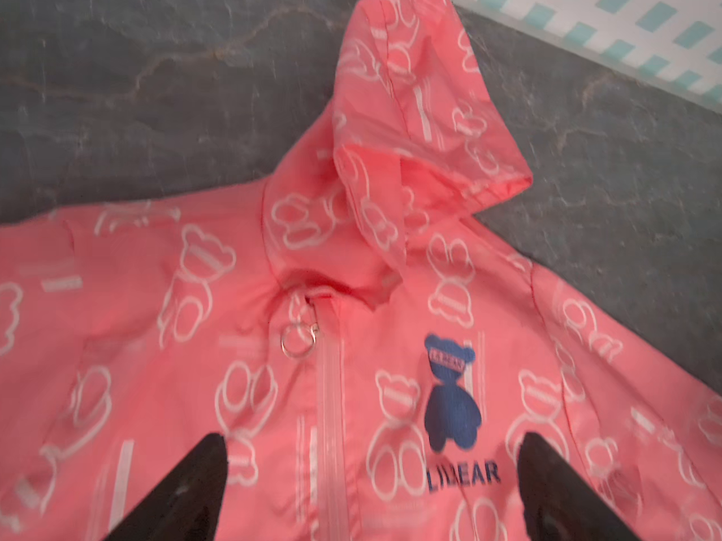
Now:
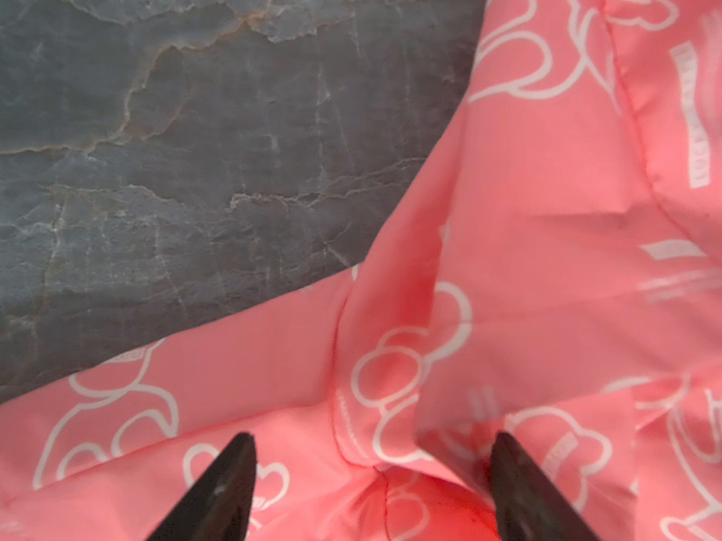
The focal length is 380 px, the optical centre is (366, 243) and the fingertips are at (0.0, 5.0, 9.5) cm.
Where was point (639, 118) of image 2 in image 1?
[403, 111]
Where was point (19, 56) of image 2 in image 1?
[70, 45]
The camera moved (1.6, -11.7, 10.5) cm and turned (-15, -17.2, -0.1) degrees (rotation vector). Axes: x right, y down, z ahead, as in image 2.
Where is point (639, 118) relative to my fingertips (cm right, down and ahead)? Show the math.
Same point in image 1: (403, 111)
Lens distortion: small, but non-square pixels can throw off triangulation
Depth by eye ≈ 11.7 cm
Right of the camera ≈ 8.4 cm
Down from the camera ≈ -3.6 cm
Offset = (right, down, depth) - fingertips = (8.4, -3.6, 11.7) - (0.0, 5.0, 9.5) = (8.4, -8.6, 2.2) cm
Between the fingers? no
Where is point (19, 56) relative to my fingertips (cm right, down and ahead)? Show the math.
Same point in image 1: (70, 45)
Lens distortion: small
Without the rotation = (70, 45) rotated by (15, 17.2, 0.1) degrees = (190, -52)
Shift in x = 190 - 19 = 171 px
Pixels from centre = 190 - 366 = -176 px
Depth = (focal length * move right - pixels from centre * move ahead) / shift = (380 * 1.6 - (-176) * 10.5) / 171 = (608 - (-1848)) / 171 = 2456 / 171 = 14.4 cm
Right of the camera ≈ -13.2 cm
Down from the camera ≈ -6.6 cm
Offset = (right, down, depth) - fingertips = (-13.2, -6.6, 14.4) - (0.0, 5.0, 9.5) = (-13.2, -11.6, 4.9) cm
Between the fingers? no
